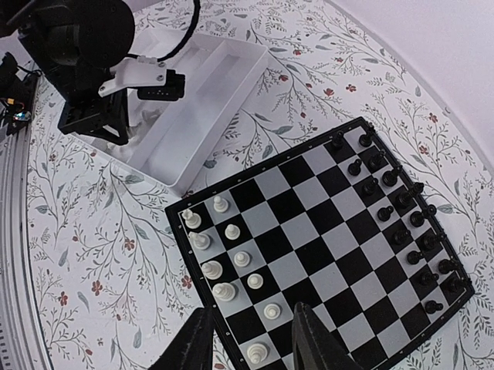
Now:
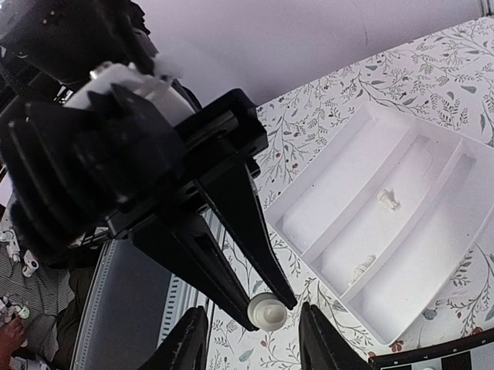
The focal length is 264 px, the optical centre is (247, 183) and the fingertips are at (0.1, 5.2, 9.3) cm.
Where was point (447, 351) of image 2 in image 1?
[232, 182]
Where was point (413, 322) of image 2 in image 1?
[196, 173]
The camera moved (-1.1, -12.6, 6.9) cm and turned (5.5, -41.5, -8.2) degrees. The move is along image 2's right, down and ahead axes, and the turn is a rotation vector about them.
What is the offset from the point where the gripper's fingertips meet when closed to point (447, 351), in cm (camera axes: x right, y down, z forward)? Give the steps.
In image 1: (232, 182)
Lens distortion: too large to triangulate
Depth ~ 17.0 cm
Right of the camera ~ 19.6 cm
Down from the camera ~ 16.6 cm
Offset = (right, down, depth) - fingertips = (19.6, 16.6, 17.0) - (0.1, 5.2, 9.3) = (19.5, 11.4, 7.7) cm
Is that point where the fingertips would close? no
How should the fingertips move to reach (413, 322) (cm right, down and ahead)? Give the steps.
In image 1: (196, 173)
Lens distortion: too large to triangulate
Depth ~ 22.1 cm
Right of the camera ~ 18.1 cm
Down from the camera ~ 15.3 cm
Offset = (right, down, depth) - fingertips = (18.1, 15.3, 22.1) - (0.1, 5.2, 9.3) = (18.0, 10.1, 12.8) cm
Is that point where the fingertips would close? no
